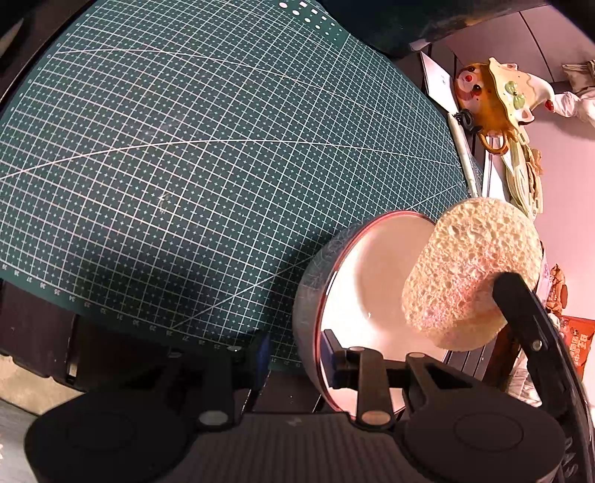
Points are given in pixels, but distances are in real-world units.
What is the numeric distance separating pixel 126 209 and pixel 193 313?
0.069 metres

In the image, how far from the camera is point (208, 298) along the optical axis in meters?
0.152

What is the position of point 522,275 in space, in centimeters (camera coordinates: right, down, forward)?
(13.5, 0.3, 12.3)

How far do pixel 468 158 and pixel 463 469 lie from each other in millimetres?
355

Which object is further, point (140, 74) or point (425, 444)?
point (140, 74)

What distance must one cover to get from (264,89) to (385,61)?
0.153 m

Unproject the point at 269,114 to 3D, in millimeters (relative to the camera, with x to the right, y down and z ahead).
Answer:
(-17, -101, 158)

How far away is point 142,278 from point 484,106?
418 mm

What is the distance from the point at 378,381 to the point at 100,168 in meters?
0.161

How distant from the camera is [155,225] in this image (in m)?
0.133

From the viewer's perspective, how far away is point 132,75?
11.1cm

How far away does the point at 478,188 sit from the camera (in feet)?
0.959

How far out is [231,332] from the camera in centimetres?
16.1

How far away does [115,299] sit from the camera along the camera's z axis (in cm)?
12.5

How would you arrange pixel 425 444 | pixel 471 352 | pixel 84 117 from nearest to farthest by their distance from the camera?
pixel 425 444 → pixel 84 117 → pixel 471 352

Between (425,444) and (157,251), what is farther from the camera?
(157,251)

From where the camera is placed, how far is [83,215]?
0.111 m

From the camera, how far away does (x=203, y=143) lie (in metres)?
0.140

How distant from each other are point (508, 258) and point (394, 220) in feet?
0.244

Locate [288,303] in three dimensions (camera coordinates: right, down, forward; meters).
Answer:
(-0.004, 0.022, 0.178)

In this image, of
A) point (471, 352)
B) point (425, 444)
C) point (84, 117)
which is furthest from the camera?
point (471, 352)

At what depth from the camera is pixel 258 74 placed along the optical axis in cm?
15.0

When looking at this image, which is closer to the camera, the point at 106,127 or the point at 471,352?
the point at 106,127
